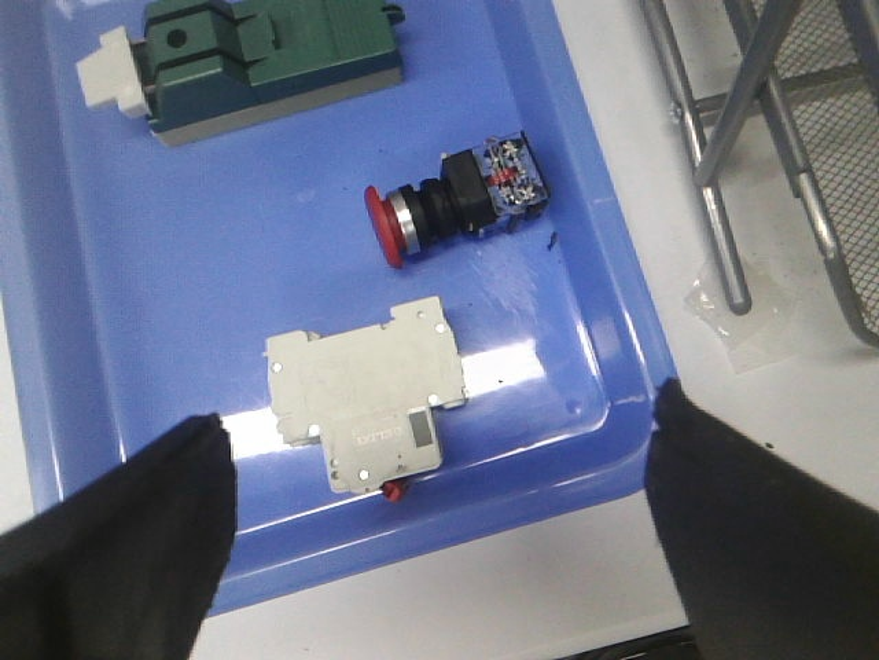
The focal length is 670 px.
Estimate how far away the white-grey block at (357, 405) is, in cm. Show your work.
Real size: about 7.7 cm
Edges: (276, 426), (464, 378)
Apparent size = sqrt((464 - 276)^2 + (426 - 378)^2) = 194 px
Depth = focal length * real size / apparent size = 670 * 7.7 / 194 = 26.6 cm
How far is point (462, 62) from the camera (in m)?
0.335
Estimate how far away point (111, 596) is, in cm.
7.6
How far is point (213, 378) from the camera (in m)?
0.309
